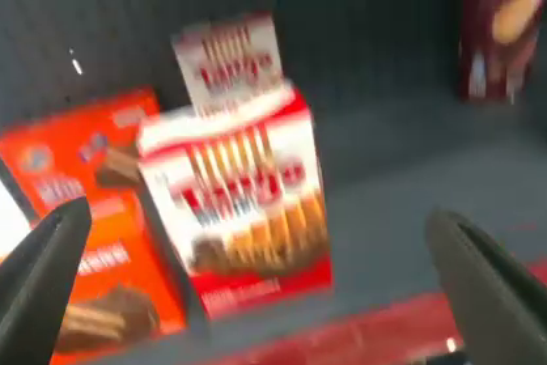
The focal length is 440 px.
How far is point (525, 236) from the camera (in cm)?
29.2
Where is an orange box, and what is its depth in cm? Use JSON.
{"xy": [124, 309], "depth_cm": 27.1}
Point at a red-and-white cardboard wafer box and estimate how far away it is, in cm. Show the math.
Position in the image: (229, 162)
Edge pixels: (164, 222), (321, 182)
Span in pixels = sqrt((321 - 164)^2 + (222 - 182)^2) = 162 px
Real span: about 9.0 cm
Depth = focal length * real span / span in pixels = 440 * 9.0 / 162 = 24.4 cm
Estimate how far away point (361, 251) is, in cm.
31.2
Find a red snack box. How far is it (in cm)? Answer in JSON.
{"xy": [500, 21], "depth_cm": 38.9}
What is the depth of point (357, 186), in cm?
37.5
